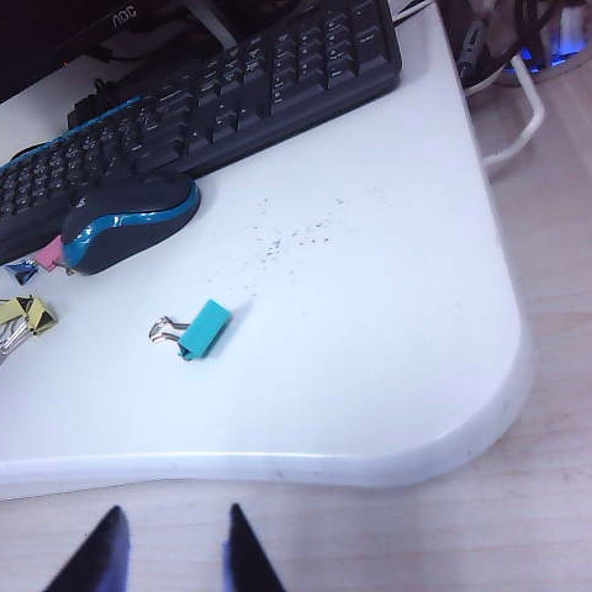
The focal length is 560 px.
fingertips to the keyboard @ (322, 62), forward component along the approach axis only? 32cm or so.
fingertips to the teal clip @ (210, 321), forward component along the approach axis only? 14cm or so.
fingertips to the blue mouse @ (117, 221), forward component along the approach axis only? 25cm or so.
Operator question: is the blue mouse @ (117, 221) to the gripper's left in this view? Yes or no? yes
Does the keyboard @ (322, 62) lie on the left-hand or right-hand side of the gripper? Right, I think.
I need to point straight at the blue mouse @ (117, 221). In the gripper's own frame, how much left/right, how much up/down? Shift 7cm left and 6cm down.
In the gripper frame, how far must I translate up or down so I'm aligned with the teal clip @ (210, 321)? It's 6cm down.
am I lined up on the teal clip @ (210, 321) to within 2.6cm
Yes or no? no
